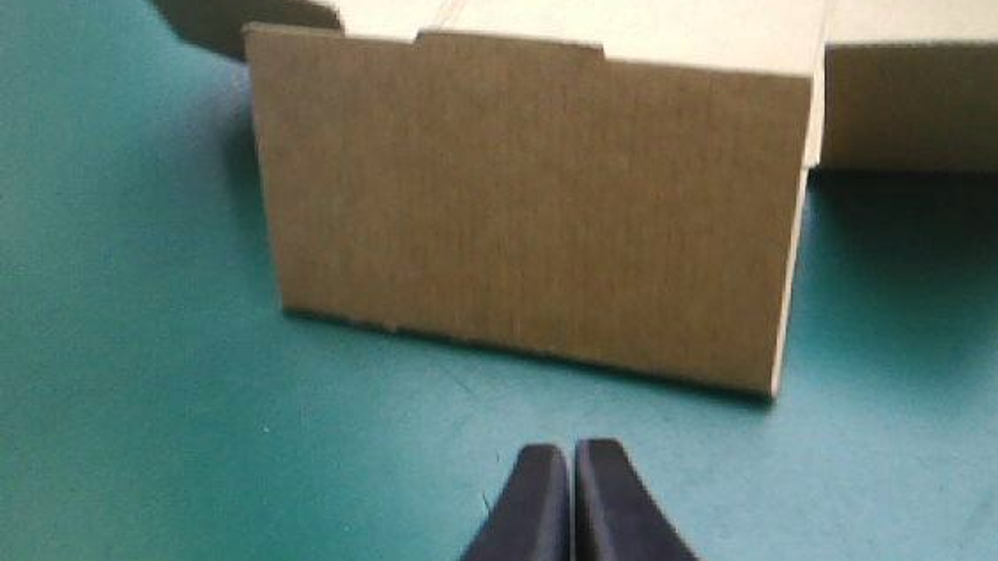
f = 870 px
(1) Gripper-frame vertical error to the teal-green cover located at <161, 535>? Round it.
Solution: 8cm down
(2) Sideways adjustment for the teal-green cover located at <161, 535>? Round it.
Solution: 11cm to the left
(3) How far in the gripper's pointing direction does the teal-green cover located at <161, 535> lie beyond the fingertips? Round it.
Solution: 10cm
